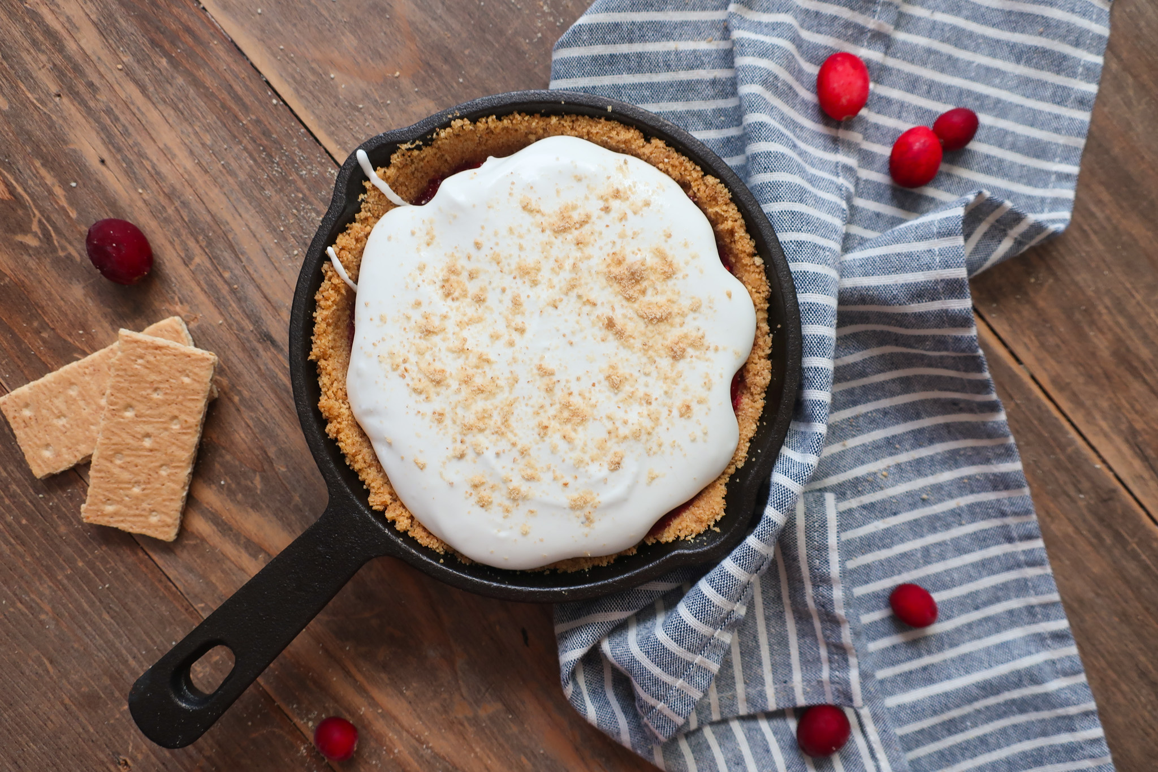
Please tell me the depth of the dessert in skillet located at (544, 341) as seen from the camera.
The dessert in skillet located at (544, 341) sits about 10.7 in away.
Looking at this photo, what's the depth of the graham cracker crust located at (500, 145)?
It's roughly 11.3 in from the lens.
real length of the second graham cracker square located at (148, 434)?
I'd guess 2.6 in.
How wide should I open the fingers to get around the graham cracker crust located at (500, 145)?
roughly 5.6 in
Not the length, the width: how wide is the second graham cracker square located at (148, 434)?
roughly 1.3 in
